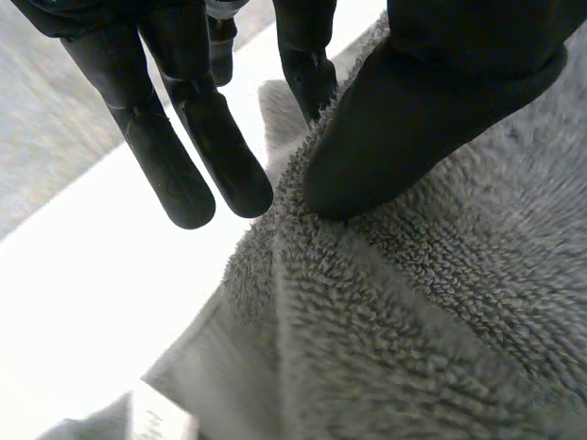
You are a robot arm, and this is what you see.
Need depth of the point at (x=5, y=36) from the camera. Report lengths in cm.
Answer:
The depth is 46.8 cm.
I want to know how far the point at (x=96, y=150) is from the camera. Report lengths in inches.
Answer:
22.1 in, roughly.
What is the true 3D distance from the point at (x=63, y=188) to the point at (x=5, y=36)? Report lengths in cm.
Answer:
Approximately 20.3 cm.
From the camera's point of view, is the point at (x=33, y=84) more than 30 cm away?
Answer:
Yes
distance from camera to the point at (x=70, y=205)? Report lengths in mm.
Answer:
467 mm.
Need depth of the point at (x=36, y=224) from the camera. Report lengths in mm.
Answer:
Its depth is about 479 mm.
